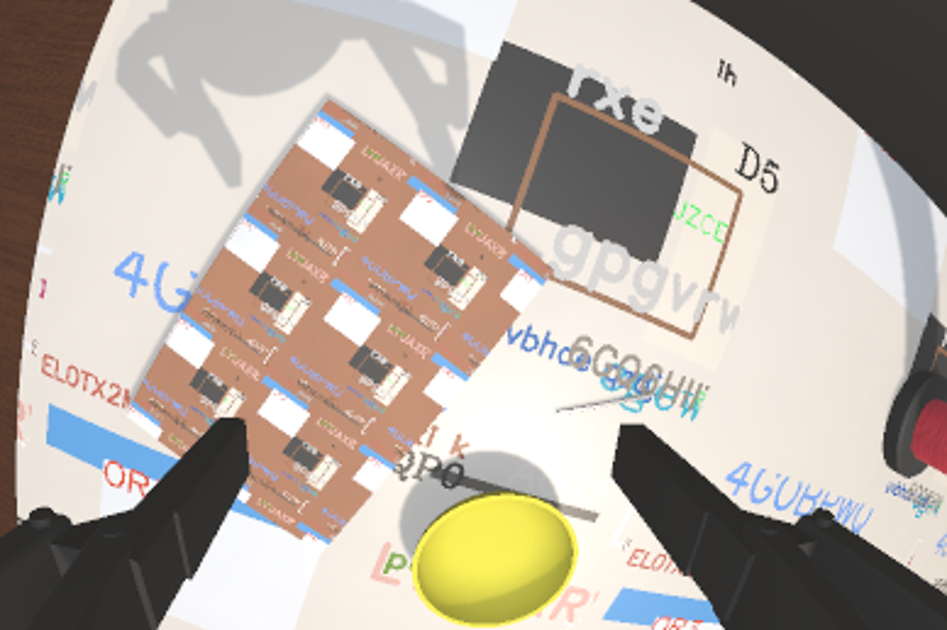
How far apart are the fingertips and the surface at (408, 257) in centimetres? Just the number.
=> 13.7
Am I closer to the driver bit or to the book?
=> book
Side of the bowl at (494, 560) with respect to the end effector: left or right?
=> right
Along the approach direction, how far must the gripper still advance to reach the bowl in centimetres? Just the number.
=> 13.5
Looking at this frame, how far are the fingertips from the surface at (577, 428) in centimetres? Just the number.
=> 17.6
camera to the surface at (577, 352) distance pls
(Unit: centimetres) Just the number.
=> 26.5
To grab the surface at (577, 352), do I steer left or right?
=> right
